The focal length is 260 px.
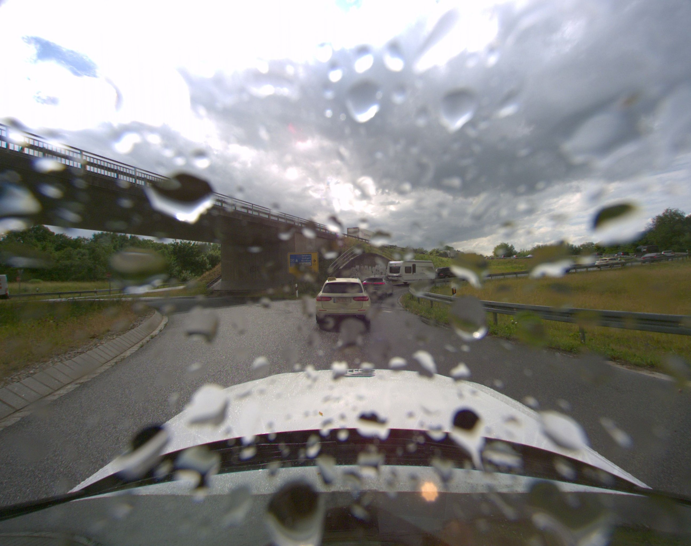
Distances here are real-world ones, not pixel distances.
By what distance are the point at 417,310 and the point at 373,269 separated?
67.3 ft

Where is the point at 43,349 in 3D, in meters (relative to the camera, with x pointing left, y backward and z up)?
(5.43, -4.57, -1.37)

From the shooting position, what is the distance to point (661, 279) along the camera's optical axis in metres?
21.3

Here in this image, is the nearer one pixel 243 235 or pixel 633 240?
pixel 243 235

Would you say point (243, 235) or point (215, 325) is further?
point (243, 235)

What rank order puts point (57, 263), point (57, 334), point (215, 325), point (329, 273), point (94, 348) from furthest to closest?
point (57, 263) > point (329, 273) > point (215, 325) > point (57, 334) > point (94, 348)

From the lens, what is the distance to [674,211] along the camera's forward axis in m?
65.5

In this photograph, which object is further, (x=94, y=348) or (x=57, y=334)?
(x=57, y=334)

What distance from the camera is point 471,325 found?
7.28m

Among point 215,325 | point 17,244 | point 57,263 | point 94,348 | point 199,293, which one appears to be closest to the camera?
point 94,348

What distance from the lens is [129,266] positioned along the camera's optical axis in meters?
52.4

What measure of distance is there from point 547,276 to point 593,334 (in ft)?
84.5

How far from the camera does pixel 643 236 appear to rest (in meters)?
70.1

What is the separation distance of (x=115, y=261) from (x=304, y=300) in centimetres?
5789

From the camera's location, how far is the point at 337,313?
25.5ft

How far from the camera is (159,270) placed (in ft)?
200

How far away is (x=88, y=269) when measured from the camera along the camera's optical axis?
50.3 m

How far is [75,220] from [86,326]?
14.7m

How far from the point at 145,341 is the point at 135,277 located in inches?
2426

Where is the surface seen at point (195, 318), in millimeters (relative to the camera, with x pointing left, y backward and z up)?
(5732, -9554, -1734)

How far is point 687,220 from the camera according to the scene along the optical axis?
2479 inches

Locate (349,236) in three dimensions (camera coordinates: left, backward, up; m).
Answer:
(0.19, -40.96, 5.50)

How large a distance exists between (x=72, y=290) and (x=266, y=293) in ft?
126
